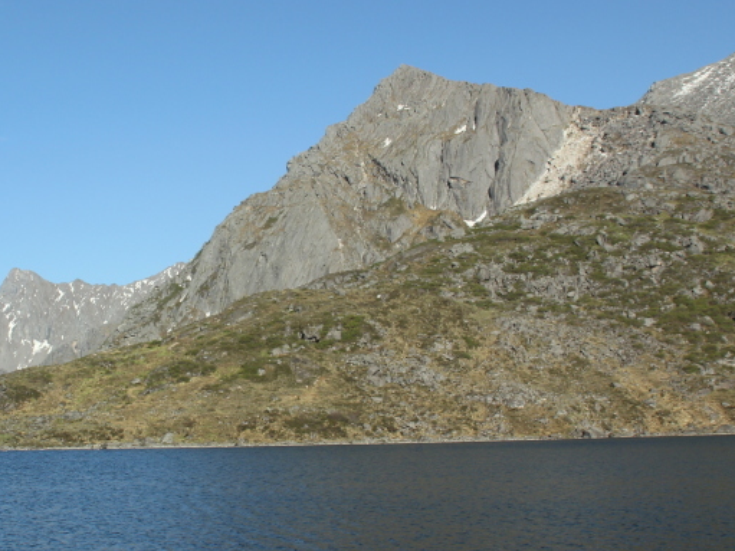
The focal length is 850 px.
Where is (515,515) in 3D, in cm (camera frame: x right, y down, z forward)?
(1181, 1988, 7115)

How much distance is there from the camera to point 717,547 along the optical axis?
188 feet

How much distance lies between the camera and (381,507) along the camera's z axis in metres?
77.6

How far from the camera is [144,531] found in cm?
6454

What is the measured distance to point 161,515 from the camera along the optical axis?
73.5 metres

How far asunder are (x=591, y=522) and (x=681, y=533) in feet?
22.5

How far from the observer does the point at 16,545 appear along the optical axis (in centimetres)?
5770

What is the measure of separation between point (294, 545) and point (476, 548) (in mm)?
12380

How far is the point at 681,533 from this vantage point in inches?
2473

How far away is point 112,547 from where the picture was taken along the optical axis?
57.6 metres

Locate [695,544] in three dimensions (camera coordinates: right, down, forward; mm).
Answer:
(20976, 17724, 58283)

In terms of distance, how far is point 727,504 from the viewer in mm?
76932

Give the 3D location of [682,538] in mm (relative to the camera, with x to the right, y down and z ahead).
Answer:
(20939, 18034, 60479)

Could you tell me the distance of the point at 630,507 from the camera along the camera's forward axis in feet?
250
